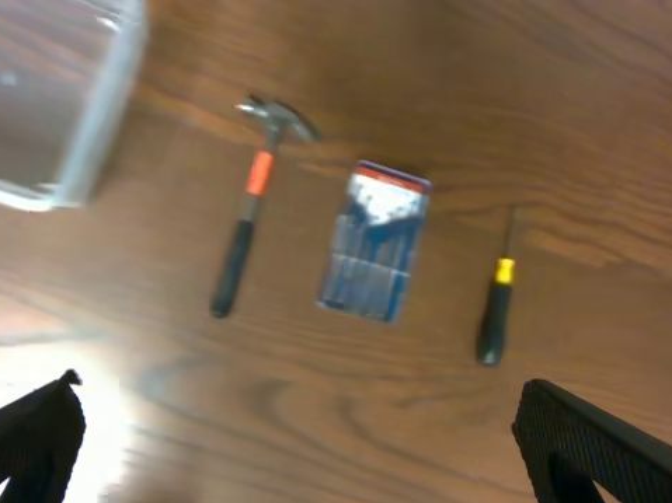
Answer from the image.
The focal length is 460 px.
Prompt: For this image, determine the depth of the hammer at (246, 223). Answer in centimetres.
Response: 38.2 cm

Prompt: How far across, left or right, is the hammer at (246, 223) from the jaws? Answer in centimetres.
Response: left 4.3 cm

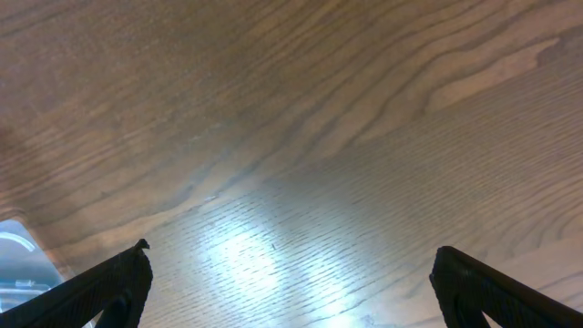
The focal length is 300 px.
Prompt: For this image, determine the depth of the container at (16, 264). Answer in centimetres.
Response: 27.8 cm

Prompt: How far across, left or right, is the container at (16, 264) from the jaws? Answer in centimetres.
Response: left 25.9 cm

